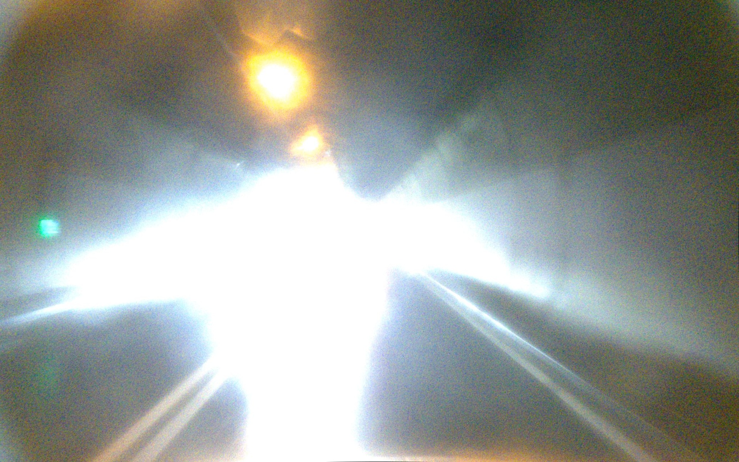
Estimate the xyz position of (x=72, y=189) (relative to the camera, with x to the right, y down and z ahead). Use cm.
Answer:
(-696, -83, 1426)

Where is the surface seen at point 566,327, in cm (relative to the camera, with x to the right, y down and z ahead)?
(261, 130, 847)

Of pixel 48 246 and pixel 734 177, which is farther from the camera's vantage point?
pixel 48 246

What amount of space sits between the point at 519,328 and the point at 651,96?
3463 millimetres

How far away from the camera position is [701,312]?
6.53 m

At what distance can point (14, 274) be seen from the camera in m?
11.9

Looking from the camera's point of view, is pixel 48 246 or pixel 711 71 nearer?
pixel 711 71

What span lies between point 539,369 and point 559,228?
16.9 ft

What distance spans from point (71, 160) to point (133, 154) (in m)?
3.85

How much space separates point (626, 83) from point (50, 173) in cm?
1157

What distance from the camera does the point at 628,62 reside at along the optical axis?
26.0 feet

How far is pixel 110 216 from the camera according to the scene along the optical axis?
674 inches

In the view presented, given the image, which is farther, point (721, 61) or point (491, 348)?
point (491, 348)

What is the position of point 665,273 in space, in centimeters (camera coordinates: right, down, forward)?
(342, 52, 734)

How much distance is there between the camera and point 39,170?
13122mm

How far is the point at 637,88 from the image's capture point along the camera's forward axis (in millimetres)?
7973

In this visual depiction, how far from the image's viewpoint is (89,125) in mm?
15182

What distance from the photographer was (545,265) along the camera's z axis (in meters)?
12.3

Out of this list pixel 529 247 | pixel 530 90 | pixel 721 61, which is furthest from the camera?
pixel 529 247

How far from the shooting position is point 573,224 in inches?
427

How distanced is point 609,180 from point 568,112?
72.6 inches

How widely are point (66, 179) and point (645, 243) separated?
40.1 ft

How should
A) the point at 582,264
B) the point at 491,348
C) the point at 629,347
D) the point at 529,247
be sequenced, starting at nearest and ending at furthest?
1. the point at 629,347
2. the point at 491,348
3. the point at 582,264
4. the point at 529,247
